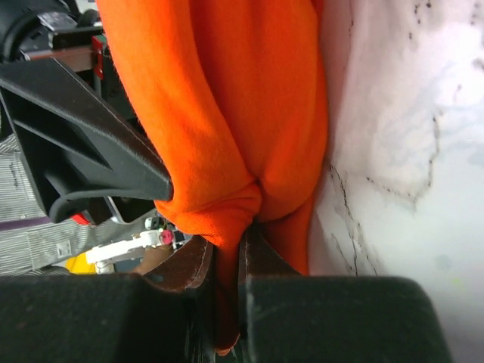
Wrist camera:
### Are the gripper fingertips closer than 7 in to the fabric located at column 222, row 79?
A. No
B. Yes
B. Yes

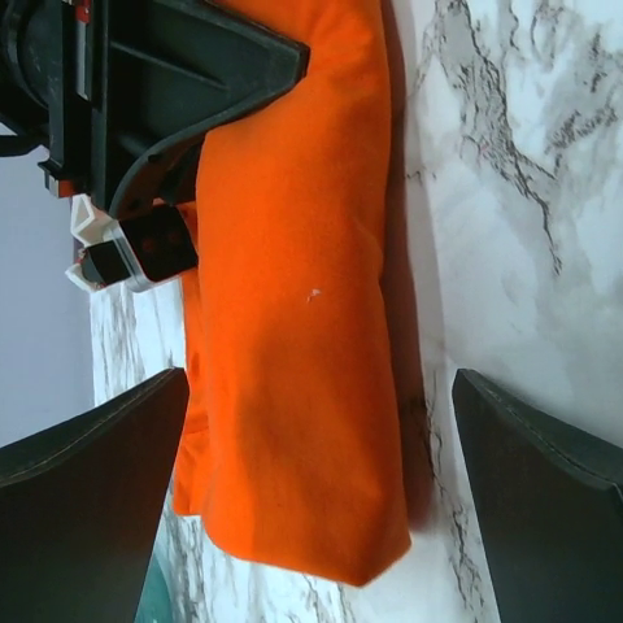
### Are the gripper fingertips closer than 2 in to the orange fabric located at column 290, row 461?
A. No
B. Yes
B. Yes

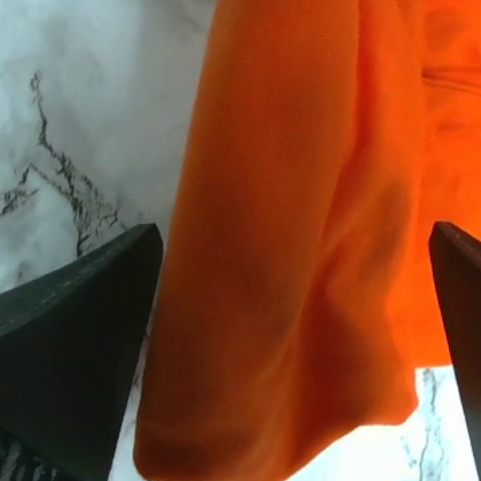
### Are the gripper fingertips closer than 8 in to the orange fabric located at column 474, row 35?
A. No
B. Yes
B. Yes

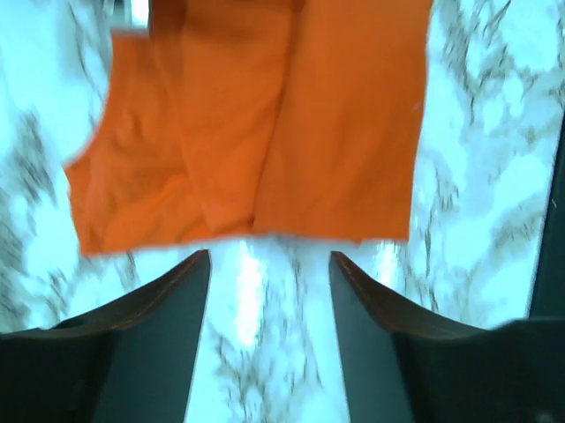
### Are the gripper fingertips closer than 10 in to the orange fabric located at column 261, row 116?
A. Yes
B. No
A. Yes

